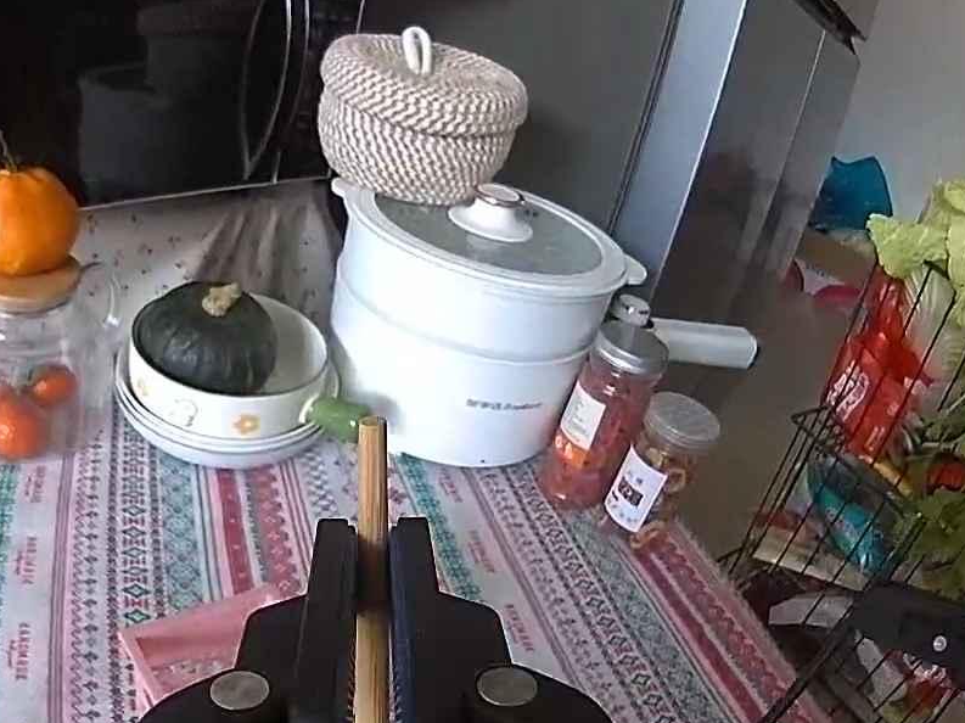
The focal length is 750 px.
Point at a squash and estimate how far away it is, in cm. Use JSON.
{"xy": [211, 338], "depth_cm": 52.0}
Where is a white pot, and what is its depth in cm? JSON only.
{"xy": [467, 317], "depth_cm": 52.5}
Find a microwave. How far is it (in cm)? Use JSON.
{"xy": [142, 54], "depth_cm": 58.5}
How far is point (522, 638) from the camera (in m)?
0.466
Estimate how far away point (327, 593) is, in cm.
10.0
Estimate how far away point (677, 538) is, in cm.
58.4
